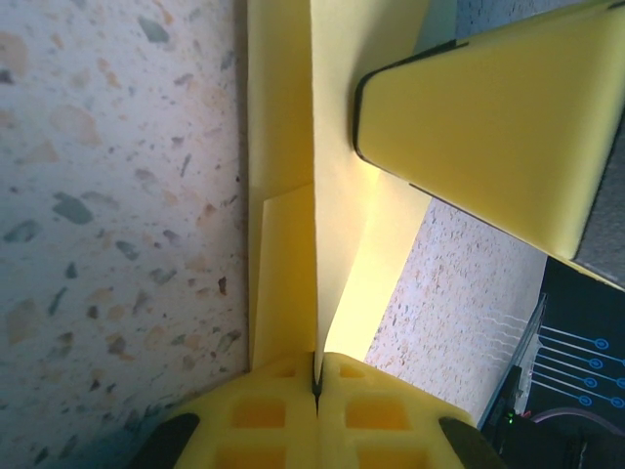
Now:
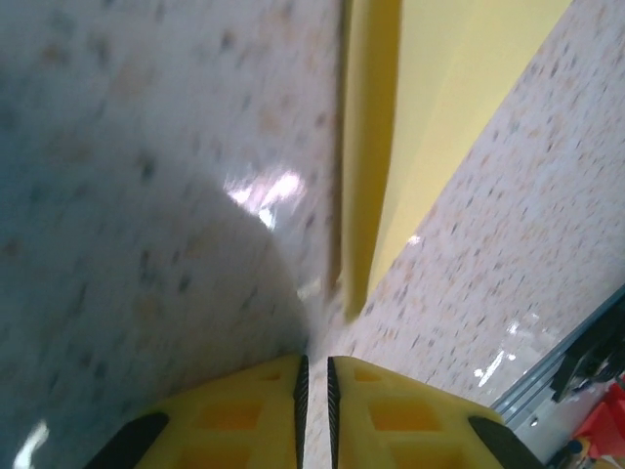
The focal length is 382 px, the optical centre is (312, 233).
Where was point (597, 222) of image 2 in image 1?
[453, 379]
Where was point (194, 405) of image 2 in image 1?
on the gripper
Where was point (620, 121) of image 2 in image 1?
[450, 315]
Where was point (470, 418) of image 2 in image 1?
on the gripper
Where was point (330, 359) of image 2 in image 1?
on the gripper
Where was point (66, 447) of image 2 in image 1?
out of view
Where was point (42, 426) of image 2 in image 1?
out of view
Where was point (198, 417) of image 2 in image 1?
on the gripper
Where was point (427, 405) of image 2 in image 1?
on the gripper
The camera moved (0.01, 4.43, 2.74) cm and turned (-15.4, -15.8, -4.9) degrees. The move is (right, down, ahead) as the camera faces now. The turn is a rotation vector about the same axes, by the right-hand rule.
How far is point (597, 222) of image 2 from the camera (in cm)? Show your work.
In image 1: (453, 379)
Lens distortion: small
Without the rotation = (453, 379) rotated by (15.4, 15.8, 4.9) degrees = (563, 299)
Disparity in y = 299 − 222 = 77 px
Pixels from centre = 299 − 233 = 66 px
Depth = (focal length × move down − pixels from centre × move ahead) / disparity = (382 × 4.43 − 66 × 2.74) / 77 = (1692.26 − 180.84) / 77 = 1511.42 / 77 = 19.6 cm
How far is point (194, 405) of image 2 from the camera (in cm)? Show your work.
In image 1: it moves with the camera, so can't triangulate
Estimated depth ≈ 6.6 cm
